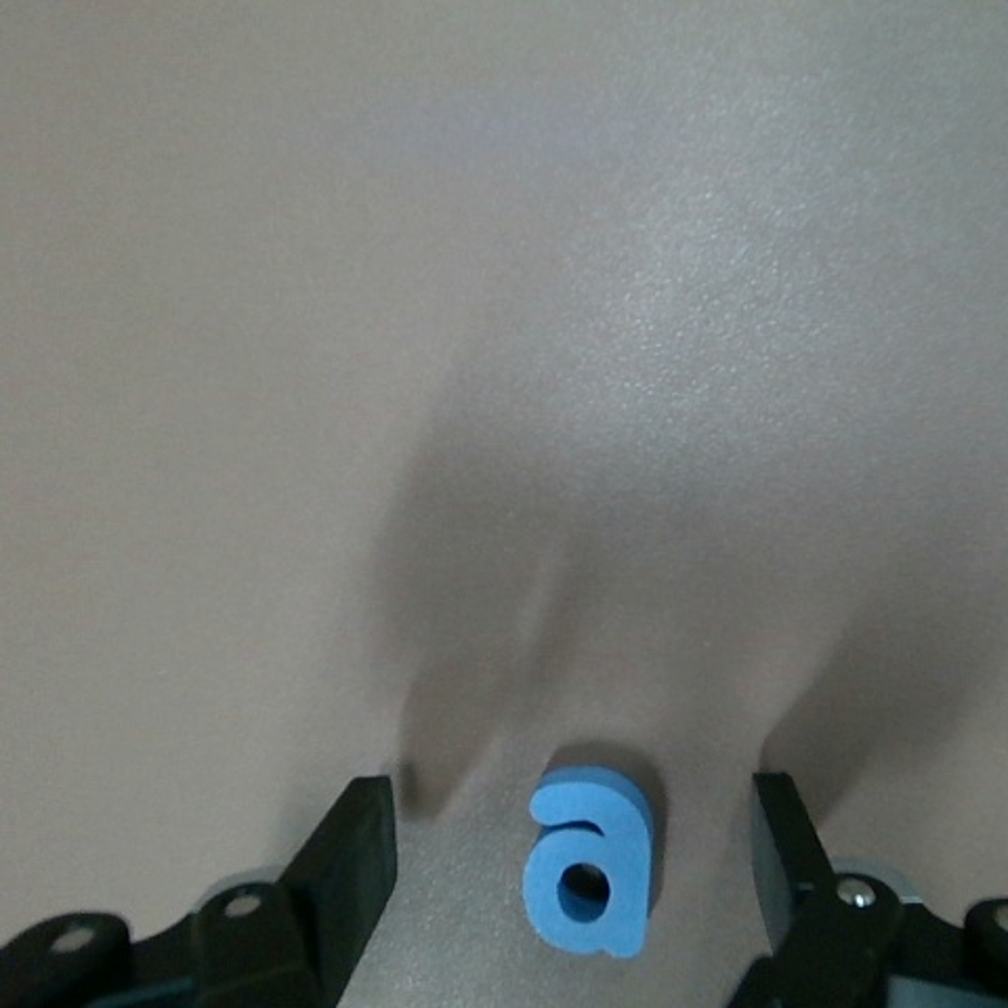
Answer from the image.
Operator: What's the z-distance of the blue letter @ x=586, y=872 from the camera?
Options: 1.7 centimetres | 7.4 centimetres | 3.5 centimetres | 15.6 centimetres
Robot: 15.6 centimetres
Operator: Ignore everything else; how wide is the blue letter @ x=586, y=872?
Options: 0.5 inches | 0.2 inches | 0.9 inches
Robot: 0.9 inches
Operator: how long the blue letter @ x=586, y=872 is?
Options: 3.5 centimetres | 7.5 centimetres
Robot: 3.5 centimetres
